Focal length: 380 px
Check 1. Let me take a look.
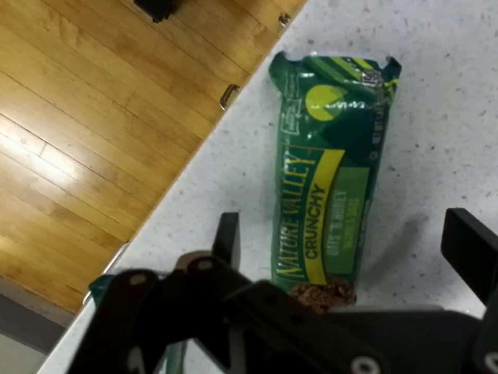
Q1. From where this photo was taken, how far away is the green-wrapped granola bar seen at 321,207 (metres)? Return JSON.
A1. {"estimate_m": 0.153}

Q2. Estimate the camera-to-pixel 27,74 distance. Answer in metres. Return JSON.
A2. {"estimate_m": 1.053}

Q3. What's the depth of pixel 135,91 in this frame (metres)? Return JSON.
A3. {"estimate_m": 1.048}

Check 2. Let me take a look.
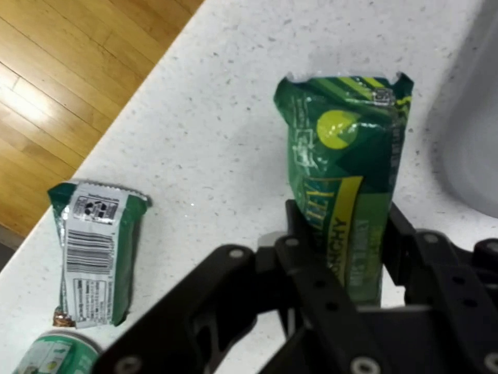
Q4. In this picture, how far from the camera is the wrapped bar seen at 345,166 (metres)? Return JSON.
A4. {"estimate_m": 0.124}

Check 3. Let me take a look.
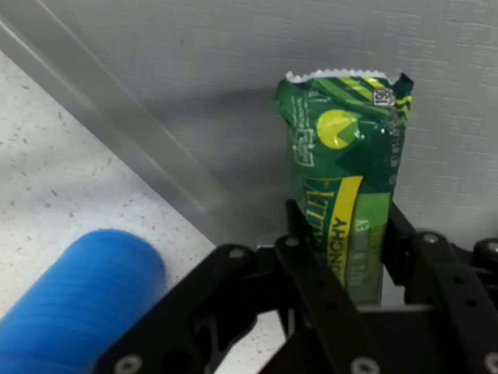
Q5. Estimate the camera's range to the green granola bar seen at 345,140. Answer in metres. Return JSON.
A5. {"estimate_m": 0.118}

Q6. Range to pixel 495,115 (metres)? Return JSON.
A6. {"estimate_m": 0.174}

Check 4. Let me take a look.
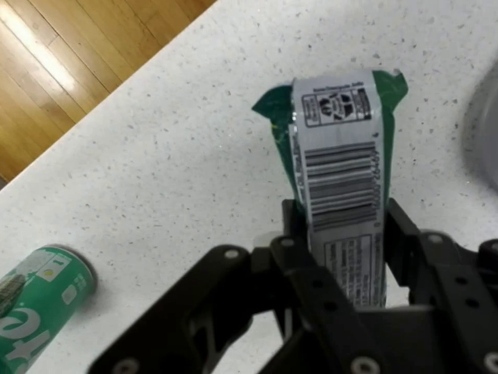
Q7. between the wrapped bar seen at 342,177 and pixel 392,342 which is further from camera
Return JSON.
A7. {"estimate": "wrapped bar seen at 342,177"}

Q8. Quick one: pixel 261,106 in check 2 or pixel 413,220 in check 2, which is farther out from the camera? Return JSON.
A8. {"estimate": "pixel 413,220 in check 2"}

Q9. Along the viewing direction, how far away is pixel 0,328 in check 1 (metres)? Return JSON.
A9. {"estimate_m": 1.366}

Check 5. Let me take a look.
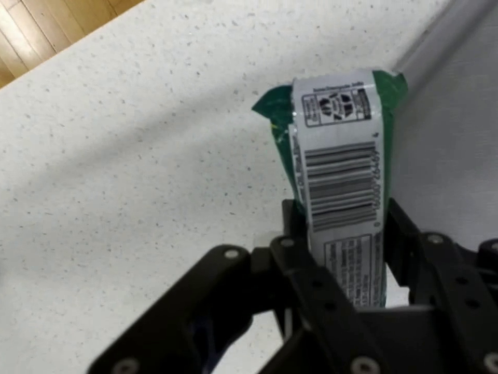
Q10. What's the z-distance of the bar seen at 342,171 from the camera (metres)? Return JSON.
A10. {"estimate_m": 0.134}

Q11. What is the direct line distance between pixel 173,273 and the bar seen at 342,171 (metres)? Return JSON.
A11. {"estimate_m": 0.212}

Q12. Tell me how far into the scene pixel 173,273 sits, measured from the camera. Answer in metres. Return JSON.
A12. {"estimate_m": 0.309}

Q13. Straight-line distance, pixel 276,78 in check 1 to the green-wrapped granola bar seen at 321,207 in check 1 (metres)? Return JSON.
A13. {"estimate_m": 0.054}

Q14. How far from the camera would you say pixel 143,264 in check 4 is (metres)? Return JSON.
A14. {"estimate_m": 0.311}

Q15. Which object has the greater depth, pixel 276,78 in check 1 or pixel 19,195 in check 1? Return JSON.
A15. {"estimate": "pixel 19,195 in check 1"}

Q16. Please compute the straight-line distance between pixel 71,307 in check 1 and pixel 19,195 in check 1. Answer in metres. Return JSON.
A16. {"estimate_m": 0.464}

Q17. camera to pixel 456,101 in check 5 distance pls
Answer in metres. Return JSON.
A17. {"estimate_m": 0.210}

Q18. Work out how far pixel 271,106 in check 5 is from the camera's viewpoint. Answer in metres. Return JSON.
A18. {"estimate_m": 0.137}

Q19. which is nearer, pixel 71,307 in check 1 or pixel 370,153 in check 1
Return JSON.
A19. {"estimate": "pixel 370,153 in check 1"}

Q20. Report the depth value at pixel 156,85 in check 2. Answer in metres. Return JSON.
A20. {"estimate_m": 0.197}

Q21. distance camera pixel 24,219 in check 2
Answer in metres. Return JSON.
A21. {"estimate_m": 1.405}

